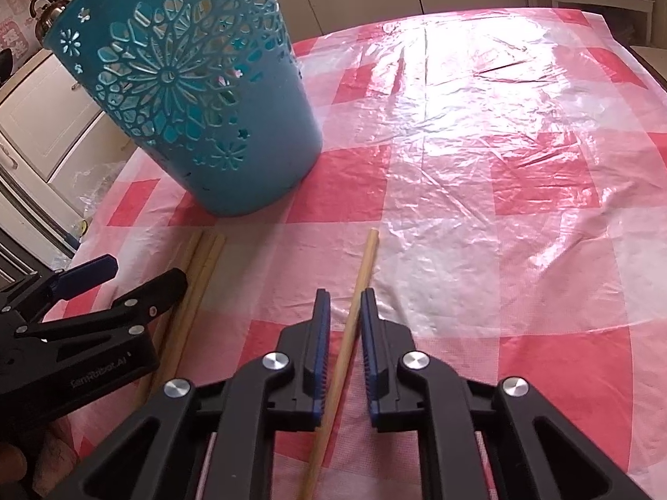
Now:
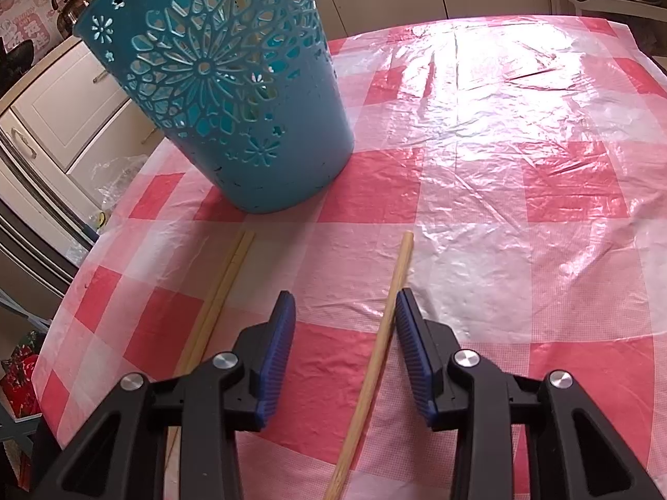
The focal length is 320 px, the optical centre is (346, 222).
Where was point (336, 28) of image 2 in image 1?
[311, 27]
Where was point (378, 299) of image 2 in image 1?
[345, 298]
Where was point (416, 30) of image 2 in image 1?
[386, 27]
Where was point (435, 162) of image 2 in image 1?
[401, 158]
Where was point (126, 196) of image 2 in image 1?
[104, 204]
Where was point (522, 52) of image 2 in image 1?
[492, 45]
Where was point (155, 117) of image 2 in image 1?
[125, 125]
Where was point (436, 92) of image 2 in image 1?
[405, 89]
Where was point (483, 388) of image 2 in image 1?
[438, 390]
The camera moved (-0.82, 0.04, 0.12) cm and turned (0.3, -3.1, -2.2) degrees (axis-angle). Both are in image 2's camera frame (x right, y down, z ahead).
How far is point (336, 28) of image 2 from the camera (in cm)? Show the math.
In image 1: (311, 27)
Lens distortion: too large to triangulate
Depth: about 101.9 cm
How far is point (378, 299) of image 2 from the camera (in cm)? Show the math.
In image 1: (345, 298)
Lens distortion: small
Without the rotation = (345, 298) rotated by (-0.3, 3.1, 2.2) degrees = (359, 300)
Parallax in x = 359 - 378 = -19 px
Pixels from centre = 359 - 346 = 13 px
Depth = (focal length * move right - pixels from centre * move ahead) / parallax = (320 * (-0.82) - 13 * 0.12) / (-19) = (-262.4 - 1.56) / (-19) = -263.96 / (-19) = 13.9 cm
